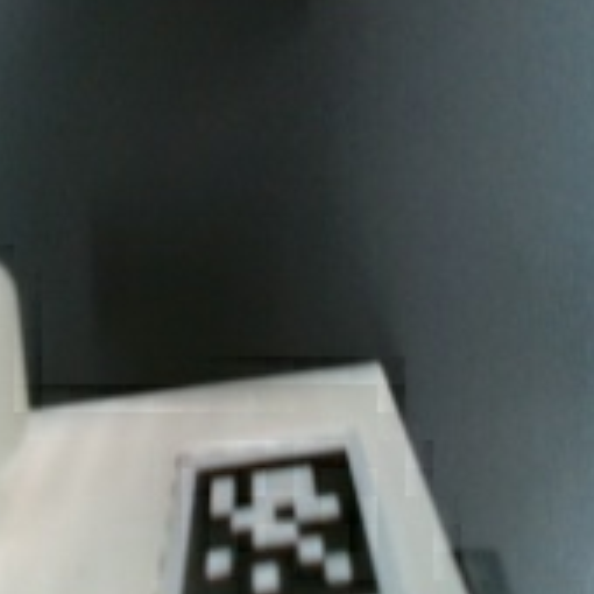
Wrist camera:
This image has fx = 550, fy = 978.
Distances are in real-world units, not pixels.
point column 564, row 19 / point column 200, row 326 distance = 6 cm
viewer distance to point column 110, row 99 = 8 cm
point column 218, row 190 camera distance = 9 cm
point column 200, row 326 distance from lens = 9 cm
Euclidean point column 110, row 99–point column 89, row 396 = 3 cm
